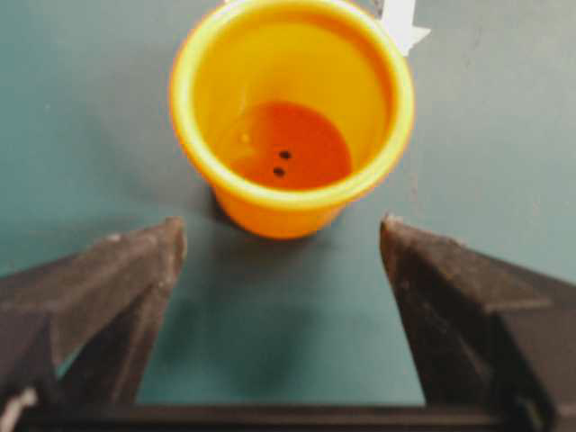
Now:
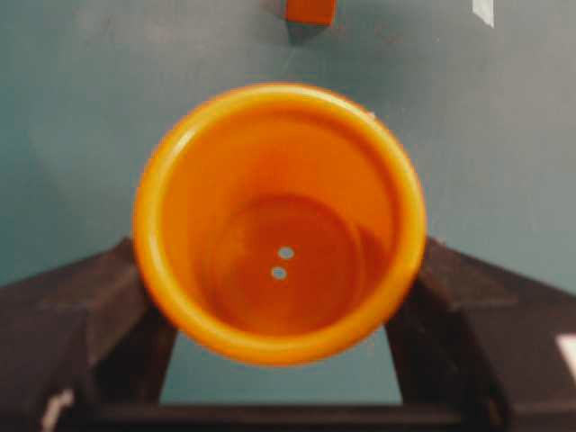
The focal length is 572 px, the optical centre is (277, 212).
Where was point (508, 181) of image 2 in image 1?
out of view
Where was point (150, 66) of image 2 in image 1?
out of view
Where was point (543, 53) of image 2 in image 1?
out of view
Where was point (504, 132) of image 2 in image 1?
out of view
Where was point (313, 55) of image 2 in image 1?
out of view
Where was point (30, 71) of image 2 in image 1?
out of view
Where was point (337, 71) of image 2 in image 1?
out of view
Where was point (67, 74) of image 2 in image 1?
out of view
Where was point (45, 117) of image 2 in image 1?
out of view
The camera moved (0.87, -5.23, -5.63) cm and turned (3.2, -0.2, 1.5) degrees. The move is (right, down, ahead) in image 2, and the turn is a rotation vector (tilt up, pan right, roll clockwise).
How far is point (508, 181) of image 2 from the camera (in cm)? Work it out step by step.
In image 1: out of view, so can't triangulate
Depth ≈ 28.4 cm
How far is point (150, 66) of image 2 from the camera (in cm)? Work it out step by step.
In image 1: out of view, so can't triangulate
Depth ≈ 30.3 cm
